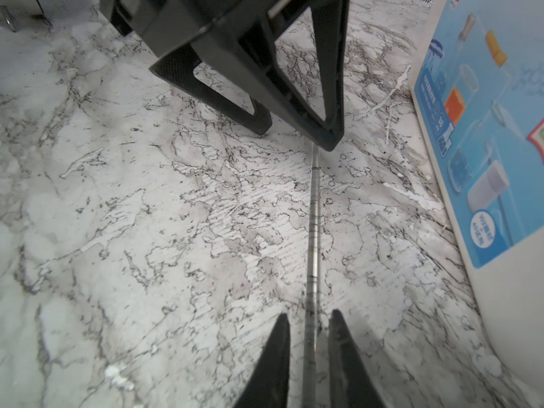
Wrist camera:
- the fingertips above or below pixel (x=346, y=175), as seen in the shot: below
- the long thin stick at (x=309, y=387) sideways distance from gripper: right by 0.003 metres
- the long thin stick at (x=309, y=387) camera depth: 0.104 metres
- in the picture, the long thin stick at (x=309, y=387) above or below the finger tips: below
